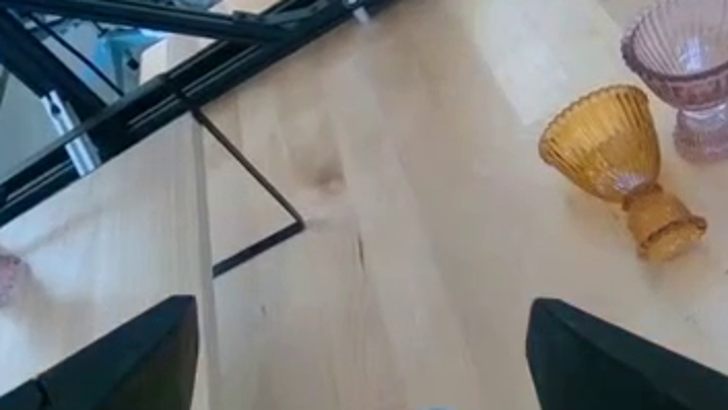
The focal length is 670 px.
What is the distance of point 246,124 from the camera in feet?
2.189

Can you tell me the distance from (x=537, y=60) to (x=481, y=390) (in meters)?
0.267

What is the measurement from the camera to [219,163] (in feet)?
2.133

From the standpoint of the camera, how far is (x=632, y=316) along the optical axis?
0.384m

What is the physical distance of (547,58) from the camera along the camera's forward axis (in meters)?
0.528

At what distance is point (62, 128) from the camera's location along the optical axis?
687 millimetres

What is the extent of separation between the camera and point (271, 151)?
622 mm

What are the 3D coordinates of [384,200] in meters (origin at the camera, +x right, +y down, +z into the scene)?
(0.015, -0.003, 0.520)

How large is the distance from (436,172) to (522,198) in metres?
0.075

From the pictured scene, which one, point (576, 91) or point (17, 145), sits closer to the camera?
point (576, 91)

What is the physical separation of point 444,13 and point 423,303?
29.7 centimetres

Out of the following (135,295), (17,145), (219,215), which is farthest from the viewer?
(17,145)

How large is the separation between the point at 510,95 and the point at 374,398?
9.89 inches

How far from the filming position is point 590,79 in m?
0.497

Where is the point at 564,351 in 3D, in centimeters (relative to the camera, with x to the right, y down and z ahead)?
(2.7, 2.0, 9.4)

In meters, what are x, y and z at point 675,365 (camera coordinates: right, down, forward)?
(0.037, 0.019, 0.082)

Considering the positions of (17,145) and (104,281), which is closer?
(104,281)

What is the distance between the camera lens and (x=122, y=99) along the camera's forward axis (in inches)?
28.75

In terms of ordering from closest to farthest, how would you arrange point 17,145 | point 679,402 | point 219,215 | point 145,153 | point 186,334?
point 679,402
point 186,334
point 145,153
point 219,215
point 17,145

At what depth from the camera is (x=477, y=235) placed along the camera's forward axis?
0.462 metres

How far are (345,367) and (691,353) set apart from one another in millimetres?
205

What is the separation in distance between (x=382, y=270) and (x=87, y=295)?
0.203 m

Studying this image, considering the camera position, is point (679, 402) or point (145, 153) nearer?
point (679, 402)
